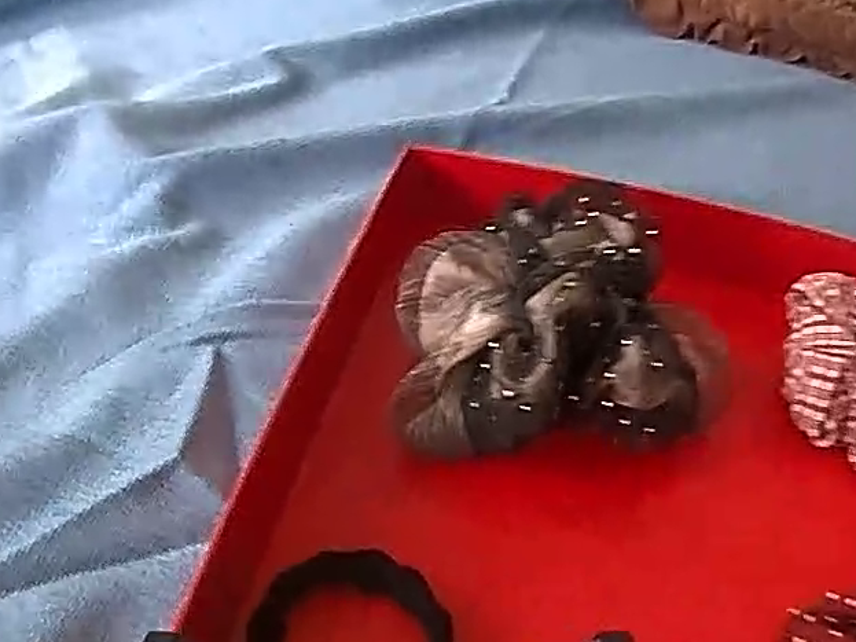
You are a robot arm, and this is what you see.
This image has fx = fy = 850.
Question: Is the grey-black scrunchie located at [544, 336] thinner than 17 centimeters in width?
a: Yes
b: No
Answer: a

Question: which way does the red tray located at [620, 542] move in the image to get to the grey-black scrunchie located at [544, 336], up or down?
a: down
b: up
Answer: b

Question: which way should the red tray located at [620, 542] move sideways to be horizontally centered in the image? choose one please.
a: left
b: right
Answer: a

